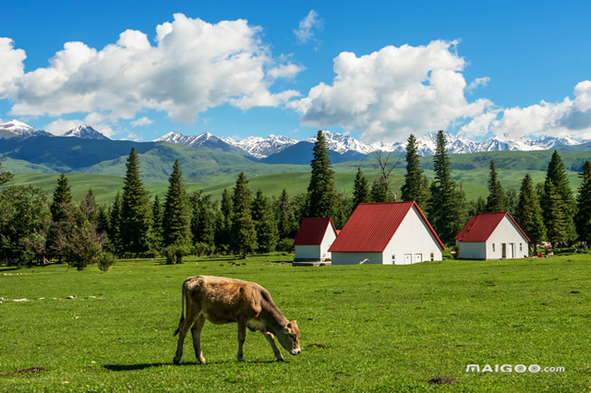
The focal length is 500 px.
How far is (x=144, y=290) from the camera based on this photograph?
124 ft

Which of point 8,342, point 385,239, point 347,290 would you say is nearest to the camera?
point 8,342

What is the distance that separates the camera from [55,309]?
90.6 ft

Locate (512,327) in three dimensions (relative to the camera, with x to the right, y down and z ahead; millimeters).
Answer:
(8023, 4875, 18406)

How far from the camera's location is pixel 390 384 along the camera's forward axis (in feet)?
36.2

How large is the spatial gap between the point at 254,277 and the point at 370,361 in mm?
32903

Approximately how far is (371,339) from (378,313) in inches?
237

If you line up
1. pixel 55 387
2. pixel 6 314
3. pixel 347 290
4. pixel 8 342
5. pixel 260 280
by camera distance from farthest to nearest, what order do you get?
pixel 260 280 > pixel 347 290 > pixel 6 314 > pixel 8 342 > pixel 55 387

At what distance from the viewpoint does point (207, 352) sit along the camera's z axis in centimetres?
1588

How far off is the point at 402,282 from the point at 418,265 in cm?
2251

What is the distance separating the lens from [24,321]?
2369 centimetres

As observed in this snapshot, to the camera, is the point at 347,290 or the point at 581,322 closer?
the point at 581,322

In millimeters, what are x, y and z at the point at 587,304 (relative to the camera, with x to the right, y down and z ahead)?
(13448, 4993, 22859)

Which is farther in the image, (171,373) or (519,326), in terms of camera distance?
(519,326)

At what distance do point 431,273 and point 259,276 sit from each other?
1609 cm

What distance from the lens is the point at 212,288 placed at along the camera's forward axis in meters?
13.5

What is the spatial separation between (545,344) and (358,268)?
39207 mm

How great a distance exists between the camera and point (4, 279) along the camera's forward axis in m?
52.2

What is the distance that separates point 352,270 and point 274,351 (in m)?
38.7

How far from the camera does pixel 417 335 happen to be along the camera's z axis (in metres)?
17.6

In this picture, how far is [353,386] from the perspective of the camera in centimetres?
1101

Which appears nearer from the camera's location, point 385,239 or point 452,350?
point 452,350

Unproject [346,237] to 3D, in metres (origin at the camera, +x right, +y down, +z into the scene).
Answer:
(7.34, 5.88, 71.12)
